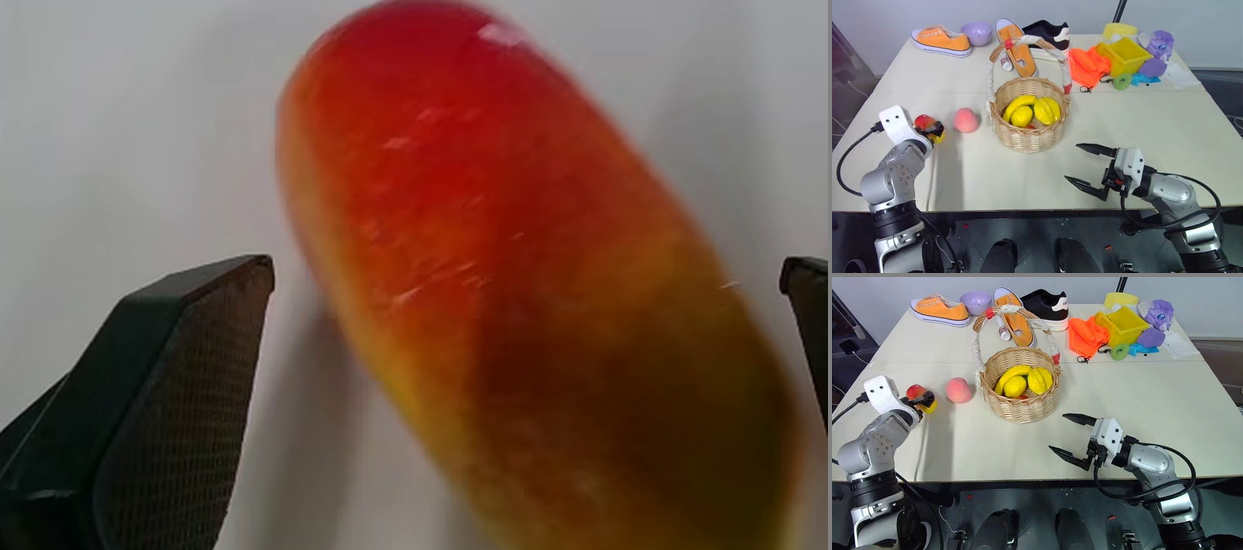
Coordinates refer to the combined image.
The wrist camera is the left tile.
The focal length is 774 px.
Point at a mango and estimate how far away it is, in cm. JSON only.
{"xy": [540, 345], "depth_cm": 9.2}
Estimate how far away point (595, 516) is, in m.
0.087
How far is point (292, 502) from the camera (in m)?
0.117
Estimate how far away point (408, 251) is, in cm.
9.9
